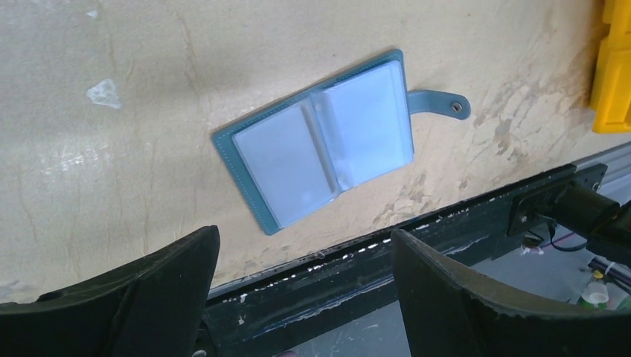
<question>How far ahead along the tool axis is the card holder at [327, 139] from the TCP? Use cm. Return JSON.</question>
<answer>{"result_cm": 11}</answer>
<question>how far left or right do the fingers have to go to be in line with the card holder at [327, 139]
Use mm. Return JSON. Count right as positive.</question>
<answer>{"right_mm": 14}</answer>
